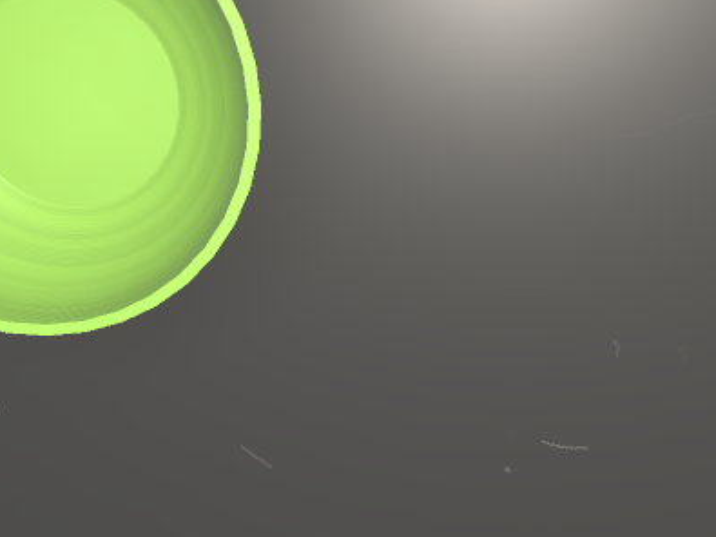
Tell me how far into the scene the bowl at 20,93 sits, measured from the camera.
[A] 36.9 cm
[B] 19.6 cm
B
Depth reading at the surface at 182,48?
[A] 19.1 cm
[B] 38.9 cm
A
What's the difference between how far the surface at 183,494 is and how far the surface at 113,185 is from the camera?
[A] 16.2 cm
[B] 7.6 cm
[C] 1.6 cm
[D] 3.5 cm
D
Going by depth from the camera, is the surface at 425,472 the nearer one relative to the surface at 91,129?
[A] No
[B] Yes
A
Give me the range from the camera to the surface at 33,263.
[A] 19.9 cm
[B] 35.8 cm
A
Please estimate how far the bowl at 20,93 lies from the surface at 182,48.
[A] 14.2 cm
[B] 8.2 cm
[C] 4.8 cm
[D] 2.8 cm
C
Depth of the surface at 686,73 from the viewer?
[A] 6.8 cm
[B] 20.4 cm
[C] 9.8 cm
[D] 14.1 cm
B
